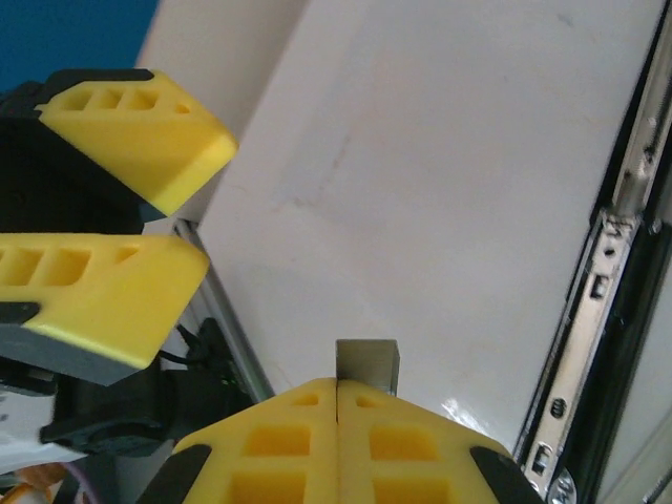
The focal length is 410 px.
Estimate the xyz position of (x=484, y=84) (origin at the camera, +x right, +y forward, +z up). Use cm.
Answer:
(10.1, 27.4, 11.2)

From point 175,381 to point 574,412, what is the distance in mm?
314

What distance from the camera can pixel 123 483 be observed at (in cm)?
55.8

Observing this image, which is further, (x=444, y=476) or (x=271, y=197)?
(x=271, y=197)

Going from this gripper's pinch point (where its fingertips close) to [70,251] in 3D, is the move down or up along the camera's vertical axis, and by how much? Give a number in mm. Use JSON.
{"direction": "up", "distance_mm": 34}

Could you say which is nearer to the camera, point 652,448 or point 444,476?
point 444,476

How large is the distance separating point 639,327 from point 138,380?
0.34 m

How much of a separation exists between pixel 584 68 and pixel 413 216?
13.2 cm

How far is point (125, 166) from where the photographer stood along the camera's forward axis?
14.7 centimetres

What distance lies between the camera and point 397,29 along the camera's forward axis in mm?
350

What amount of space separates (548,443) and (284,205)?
1.004 ft

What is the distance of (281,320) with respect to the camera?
15.06 inches

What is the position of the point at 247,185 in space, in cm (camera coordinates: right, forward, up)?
(-10.3, 49.1, 7.9)

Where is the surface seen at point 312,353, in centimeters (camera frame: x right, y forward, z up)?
(-1.8, 34.2, -8.4)

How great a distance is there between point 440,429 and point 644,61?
232 mm

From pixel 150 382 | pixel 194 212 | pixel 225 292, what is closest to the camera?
pixel 150 382

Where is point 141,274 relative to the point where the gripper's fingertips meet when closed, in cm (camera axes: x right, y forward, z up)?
(-4.9, 0.7, 2.8)

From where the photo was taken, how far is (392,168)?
1.051 feet

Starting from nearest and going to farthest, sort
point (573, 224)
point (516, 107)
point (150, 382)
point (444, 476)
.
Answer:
point (444, 476) < point (573, 224) < point (516, 107) < point (150, 382)

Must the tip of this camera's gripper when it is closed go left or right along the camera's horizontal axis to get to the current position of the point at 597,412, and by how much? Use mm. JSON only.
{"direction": "right", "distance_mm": 119}

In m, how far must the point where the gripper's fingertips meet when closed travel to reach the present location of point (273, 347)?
0.30

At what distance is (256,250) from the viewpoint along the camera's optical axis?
1.453 feet

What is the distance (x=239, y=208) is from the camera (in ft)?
1.61

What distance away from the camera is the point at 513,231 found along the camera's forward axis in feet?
0.78

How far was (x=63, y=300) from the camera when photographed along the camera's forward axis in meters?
0.10

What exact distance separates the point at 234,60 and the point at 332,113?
0.24 m
